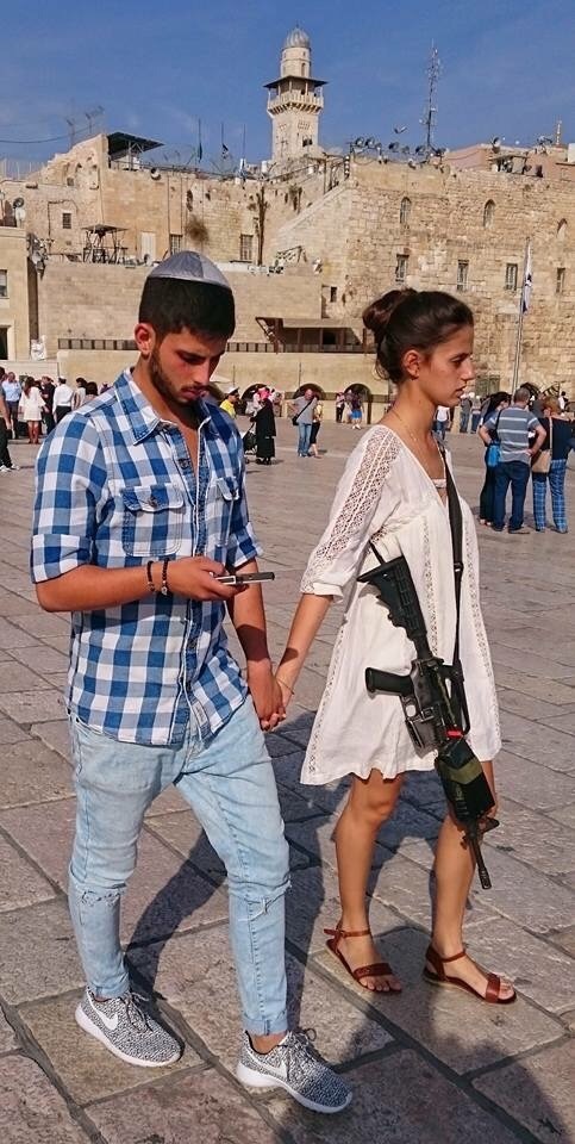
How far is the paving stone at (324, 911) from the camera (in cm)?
299.6
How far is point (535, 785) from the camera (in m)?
4.113
